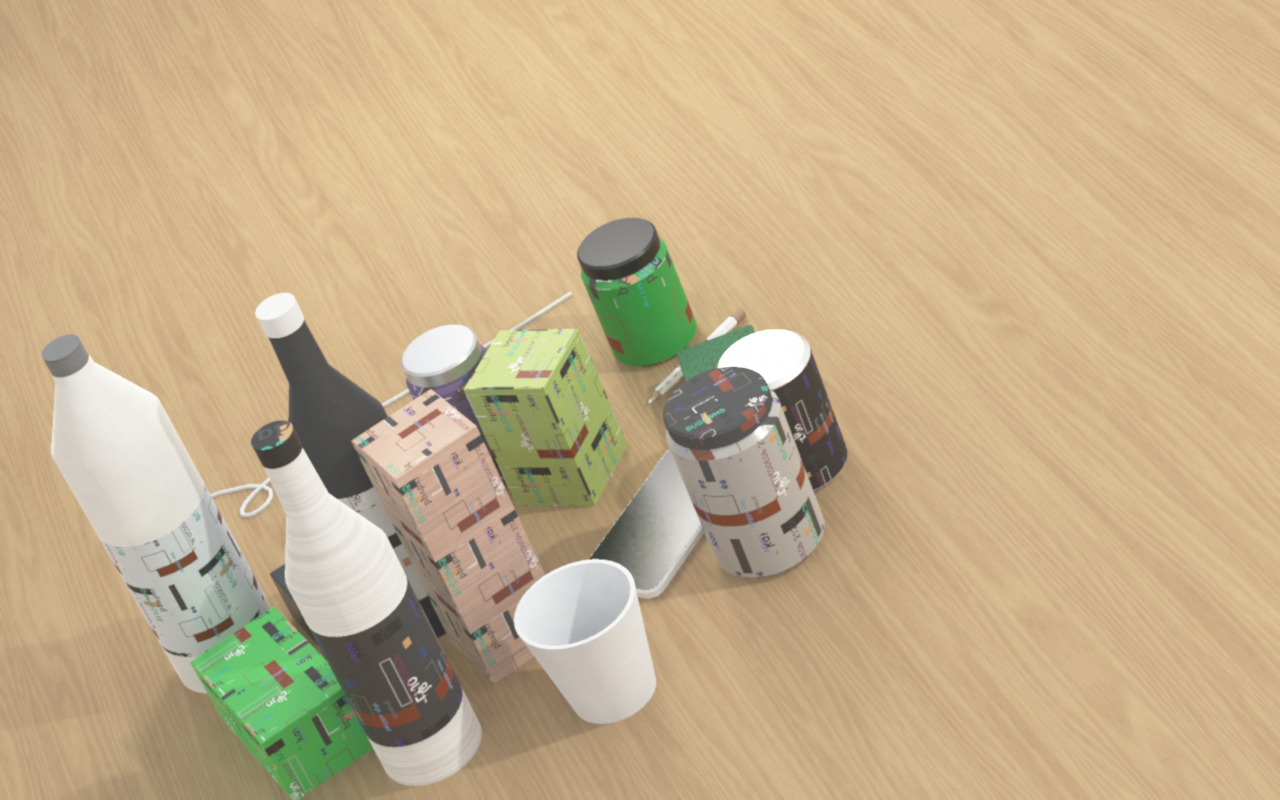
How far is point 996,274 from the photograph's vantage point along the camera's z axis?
2.31 metres

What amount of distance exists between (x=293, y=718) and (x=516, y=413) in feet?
1.00

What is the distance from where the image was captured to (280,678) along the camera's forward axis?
2.10m

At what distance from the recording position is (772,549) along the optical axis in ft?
6.85

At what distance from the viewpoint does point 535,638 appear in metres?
2.04

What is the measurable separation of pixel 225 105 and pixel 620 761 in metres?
1.19

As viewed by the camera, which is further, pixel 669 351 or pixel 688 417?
pixel 669 351

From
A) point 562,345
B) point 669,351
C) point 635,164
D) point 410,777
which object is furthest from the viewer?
point 635,164

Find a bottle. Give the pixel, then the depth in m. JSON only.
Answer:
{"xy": [149, 508], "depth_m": 2.108}

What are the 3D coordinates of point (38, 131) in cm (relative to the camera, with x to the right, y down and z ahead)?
(-64.3, -28.7, 306.9)

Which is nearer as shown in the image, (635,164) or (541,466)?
(541,466)

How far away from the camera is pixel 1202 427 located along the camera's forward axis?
208.3 cm

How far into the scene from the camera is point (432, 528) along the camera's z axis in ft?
6.66

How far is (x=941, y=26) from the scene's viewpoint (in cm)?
263.7

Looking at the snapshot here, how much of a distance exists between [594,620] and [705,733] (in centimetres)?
12.8

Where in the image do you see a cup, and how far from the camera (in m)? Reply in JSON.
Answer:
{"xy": [590, 638], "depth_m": 1.979}

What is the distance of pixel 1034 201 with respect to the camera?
2.37 metres

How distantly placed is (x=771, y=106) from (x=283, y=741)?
851 millimetres

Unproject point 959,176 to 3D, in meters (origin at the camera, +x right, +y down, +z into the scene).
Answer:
(0.271, -0.190, 2.436)
